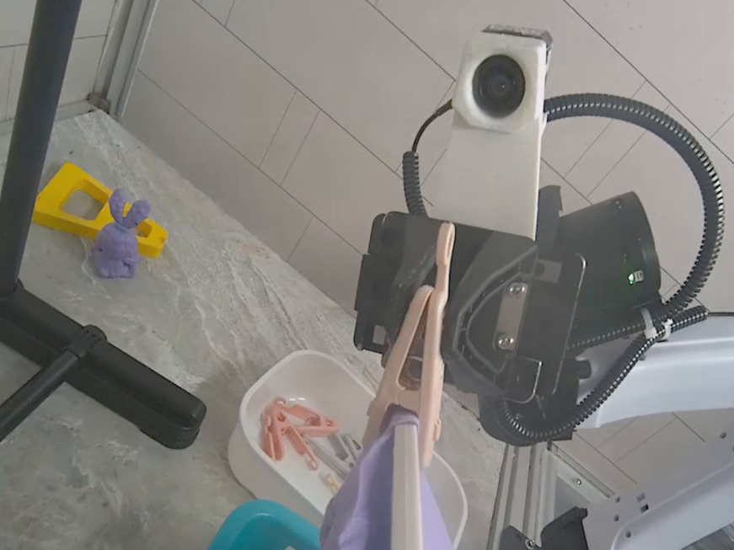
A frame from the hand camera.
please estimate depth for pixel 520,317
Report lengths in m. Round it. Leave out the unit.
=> 0.26
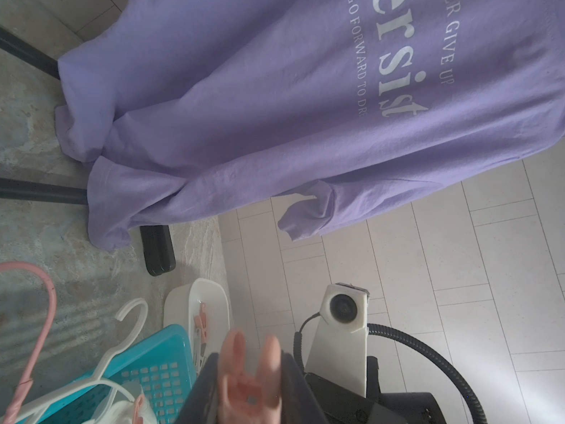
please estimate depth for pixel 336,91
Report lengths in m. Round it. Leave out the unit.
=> 0.31
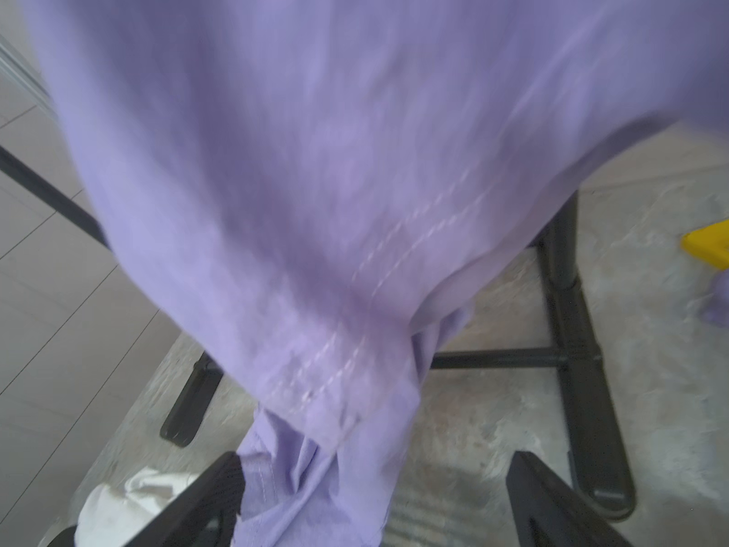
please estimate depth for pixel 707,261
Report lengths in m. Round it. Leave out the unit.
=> 0.30
